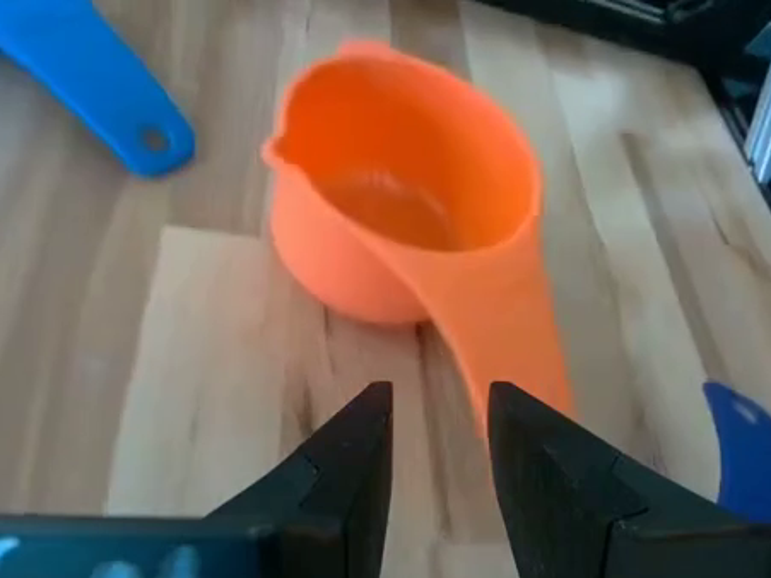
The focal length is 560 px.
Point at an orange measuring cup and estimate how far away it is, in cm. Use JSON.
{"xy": [406, 185], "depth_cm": 21.6}
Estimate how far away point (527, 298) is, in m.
0.16
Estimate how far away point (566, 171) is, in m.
0.28
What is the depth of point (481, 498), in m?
0.18
